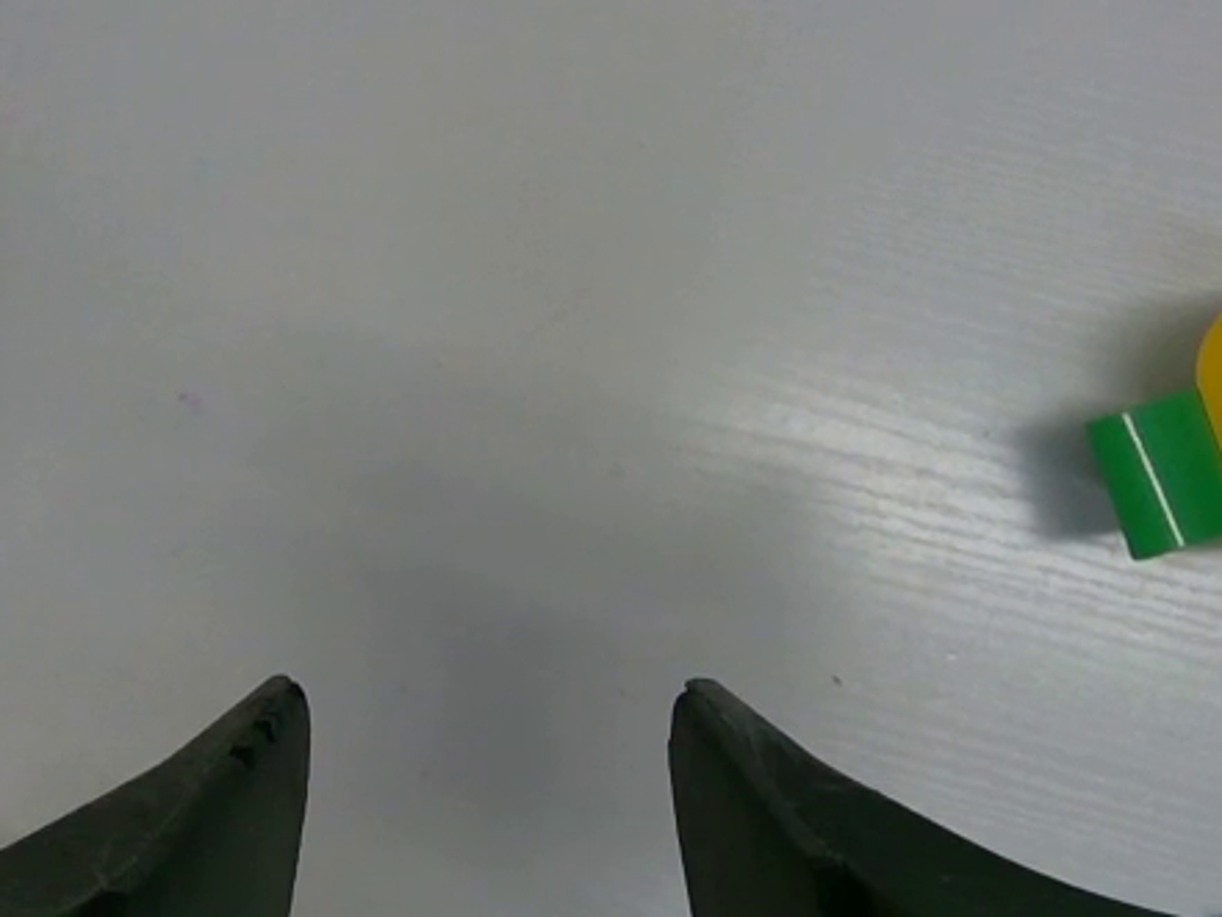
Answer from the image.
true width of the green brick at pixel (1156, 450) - 2.4 centimetres.
